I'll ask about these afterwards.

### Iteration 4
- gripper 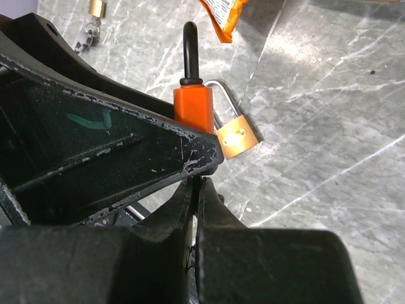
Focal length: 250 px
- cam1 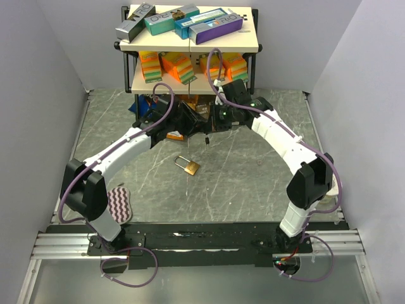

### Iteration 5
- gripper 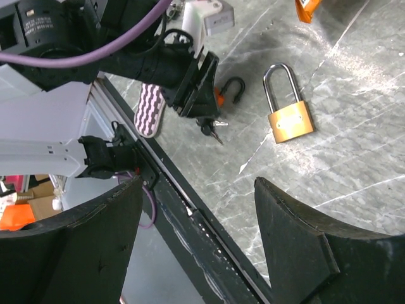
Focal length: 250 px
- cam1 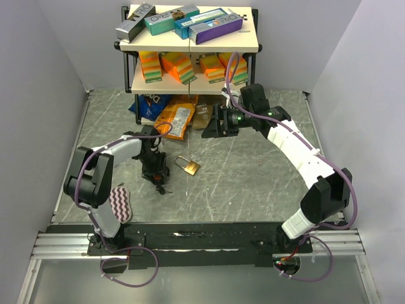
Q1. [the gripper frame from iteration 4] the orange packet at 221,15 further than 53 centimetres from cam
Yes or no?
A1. no

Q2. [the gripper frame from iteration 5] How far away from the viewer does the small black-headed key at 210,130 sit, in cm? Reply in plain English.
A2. The small black-headed key at 210,130 is at a depth of 44.9 centimetres.

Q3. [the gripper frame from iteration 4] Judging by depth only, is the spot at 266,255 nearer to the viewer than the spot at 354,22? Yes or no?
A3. yes

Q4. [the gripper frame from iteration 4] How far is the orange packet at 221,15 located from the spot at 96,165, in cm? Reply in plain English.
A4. The vector from the orange packet at 221,15 to the spot at 96,165 has a length of 23.7 centimetres.

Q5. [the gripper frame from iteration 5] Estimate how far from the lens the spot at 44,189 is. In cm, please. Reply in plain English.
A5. The camera sees the spot at 44,189 at a depth of 221.0 centimetres.

